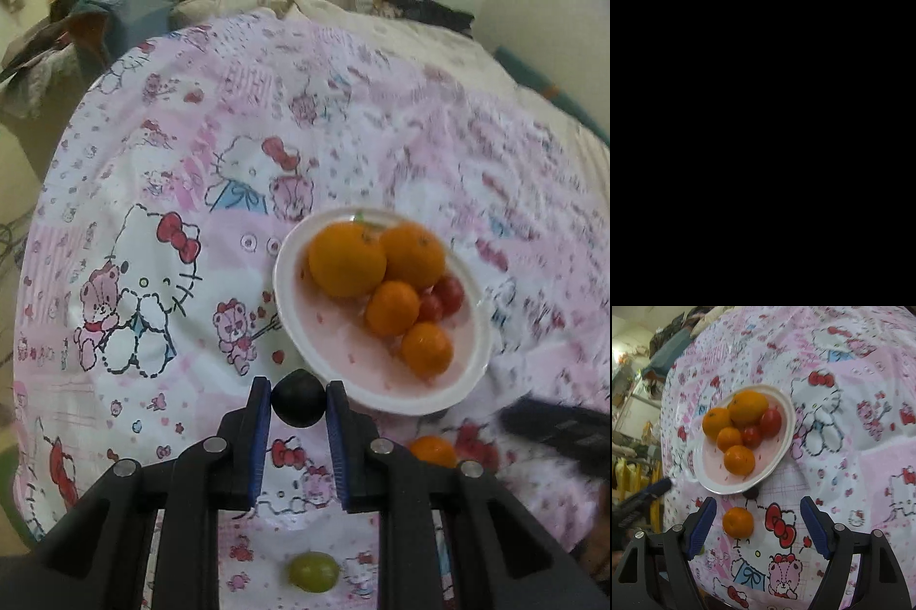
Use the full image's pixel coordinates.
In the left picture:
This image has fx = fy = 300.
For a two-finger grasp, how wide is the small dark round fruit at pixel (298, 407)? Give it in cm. The physical width of the small dark round fruit at pixel (298, 407) comes out to 2.1 cm.
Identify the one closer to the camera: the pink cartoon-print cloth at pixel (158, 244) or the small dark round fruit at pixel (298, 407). Comparing the pink cartoon-print cloth at pixel (158, 244) with the small dark round fruit at pixel (298, 407), the nearer to the camera is the small dark round fruit.
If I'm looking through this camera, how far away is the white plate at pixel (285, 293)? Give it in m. The white plate at pixel (285, 293) has a depth from the camera of 0.212 m.
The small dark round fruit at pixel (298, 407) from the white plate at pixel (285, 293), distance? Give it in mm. Measured point to point, the small dark round fruit at pixel (298, 407) and the white plate at pixel (285, 293) are 114 mm apart.
